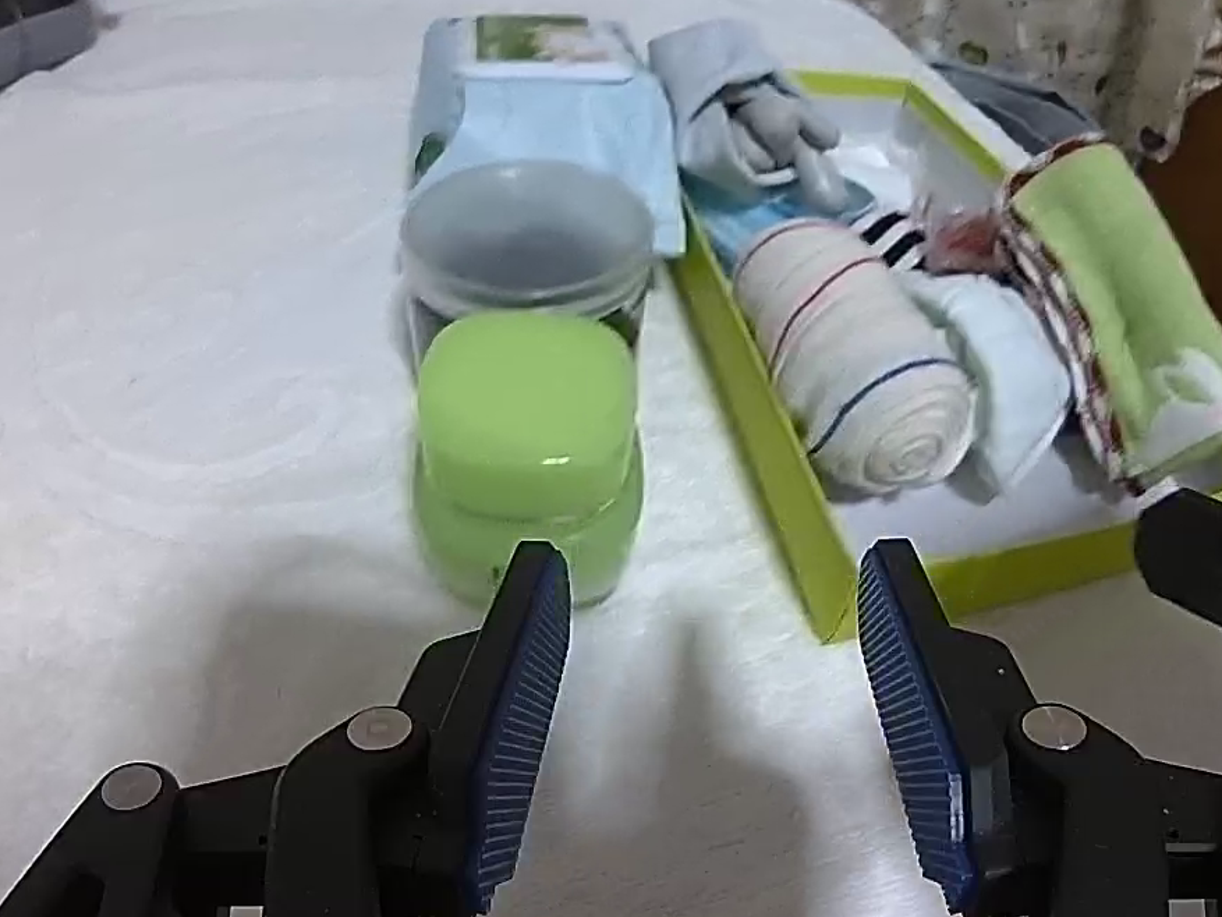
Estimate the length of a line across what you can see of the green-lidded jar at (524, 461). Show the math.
Physical size ≈ 4.9 cm
Opposite edges: (413, 461), (643, 461)
Size in the image = 643 − 413 = 230 px
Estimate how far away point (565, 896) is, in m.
0.147
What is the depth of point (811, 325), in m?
0.218
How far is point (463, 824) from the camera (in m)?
0.069
